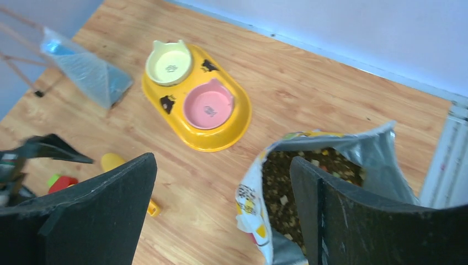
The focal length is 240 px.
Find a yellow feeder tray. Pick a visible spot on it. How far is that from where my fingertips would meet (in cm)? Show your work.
Where the fingertips would meet: pixel (222, 159), depth: about 14.9 cm
Yellow feeder tray: pixel (200, 100), depth: about 63.0 cm
Forward = object depth - fingertip depth = 63.0 - 14.9 = 48.1 cm
Right of the fingertips: about -7.6 cm
Down from the fingertips: about -9.9 cm
Distance = sqrt(forward^2 + right^2 + down^2) = sqrt(48.1^2 + (-7.6)^2 + (-9.9)^2) = 49.7 cm
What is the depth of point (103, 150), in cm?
64.7
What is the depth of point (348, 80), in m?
0.61
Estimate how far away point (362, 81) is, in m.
0.60
